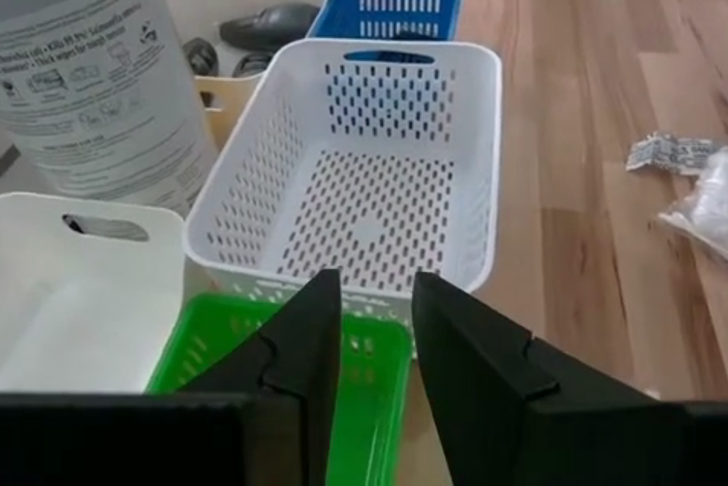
Given the blue basket at pixel 399,5 and the tall white cylinder at pixel 41,60, the object closer to the gripper's fingertips is the tall white cylinder.
Since the white perforated basket at pixel 367,179 won't move, the solid white bin at pixel 9,295 must go to the right in the image to meet it.
In terms of distance from the viewer, the blue basket at pixel 399,5 is, compared with the solid white bin at pixel 9,295, farther.
Vertical direction in the photo, the white perforated basket at pixel 367,179 to the tall white cylinder at pixel 41,60: up.
